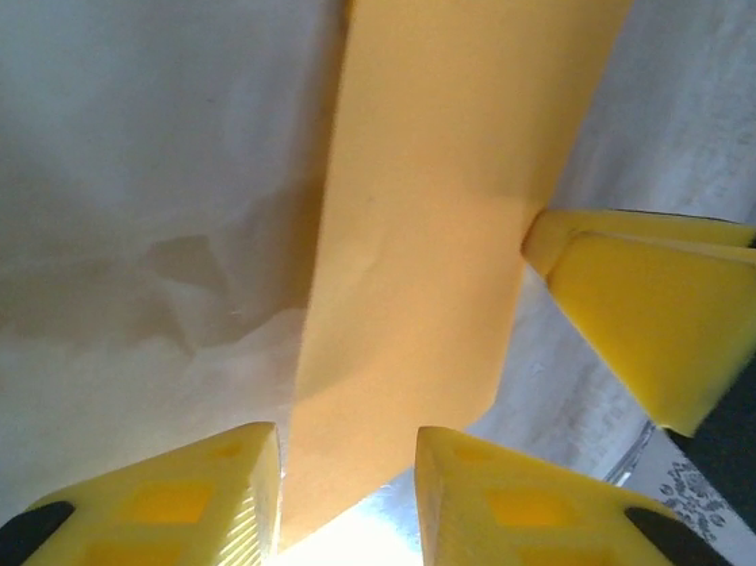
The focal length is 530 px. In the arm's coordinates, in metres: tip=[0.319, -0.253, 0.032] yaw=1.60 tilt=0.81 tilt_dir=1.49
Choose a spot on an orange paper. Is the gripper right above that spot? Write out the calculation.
Orange paper: at (483, 29)
Spot straight below the gripper: (284, 400)
Error right in the picture ≈ 0.052 m
Error up in the picture ≈ 0.063 m
Picture right, in the arm's axes = (cos(yaw), sin(yaw)) = (cos(1.60), sin(1.60)) = (-0.029, 1.000)
Picture up, in the arm's axes = (-sin(yaw), cos(yaw)) = (-1.000, -0.029)
Move = error right × picture right + error up × picture up = 0.052 × (-0.029, 1.000) + 0.063 × (-1.000, -0.029) = (-0.065, 0.050) m
New position = tip + move = (0.319, -0.253) + (-0.065, 0.050) = (0.254, -0.203) m
Length of the move = √((-0.065)² + 0.050²) = 0.082 m
Lined up (within 0.02 m)? 0.082 ≥ 0.02, so no
